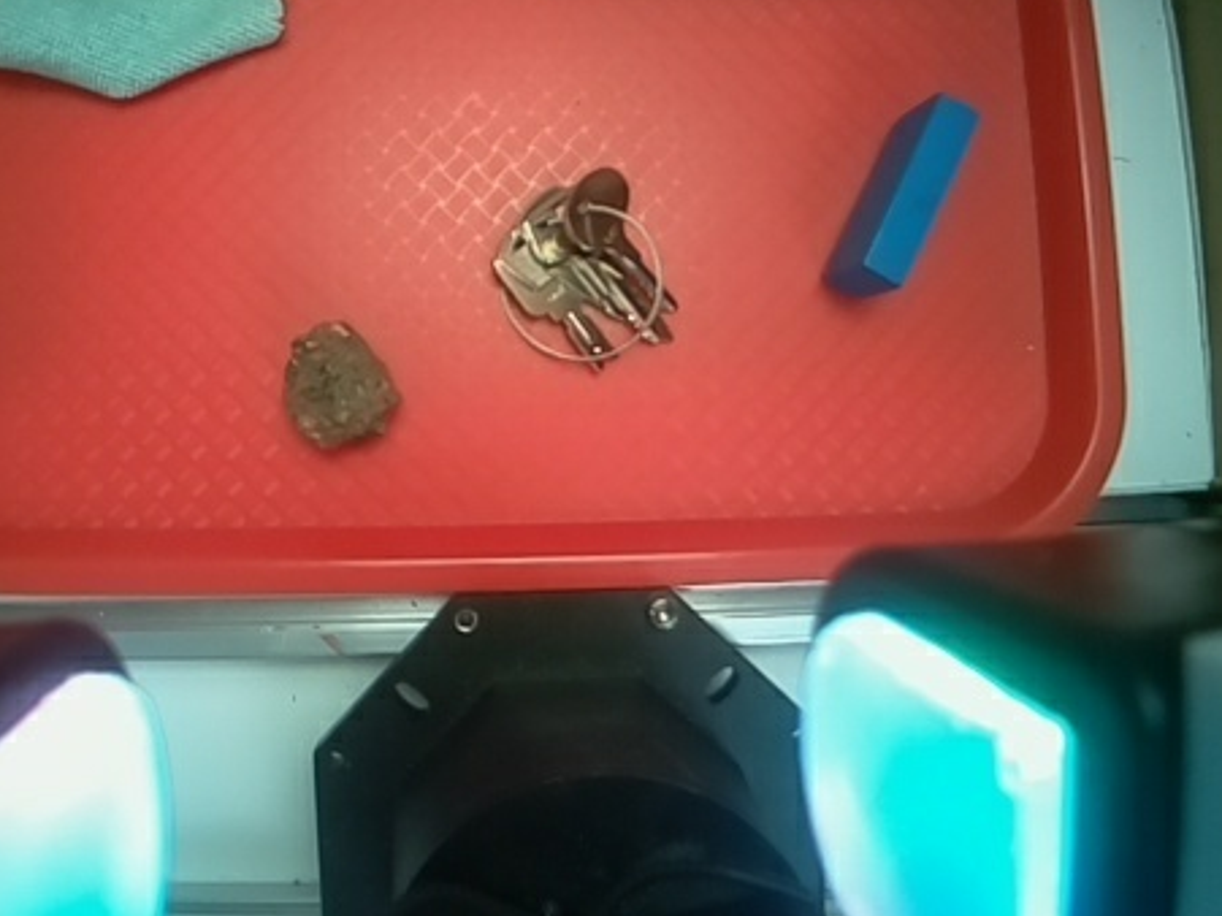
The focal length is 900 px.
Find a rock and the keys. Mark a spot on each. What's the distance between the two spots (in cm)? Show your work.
Rock: pixel (340, 386), depth ≈ 26.0 cm
Keys: pixel (586, 264), depth ≈ 28.1 cm
Gap in the image plane ≈ 8.3 cm
Depth gap = 28.1 − 26.0 = 2.1 cm
Straight-line distance = √(gap in the image plane² + depth gap²) = √(8.3² + 2.1²) = 8.6 cm
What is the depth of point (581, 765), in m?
0.203
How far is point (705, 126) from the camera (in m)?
0.293
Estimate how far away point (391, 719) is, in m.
0.262
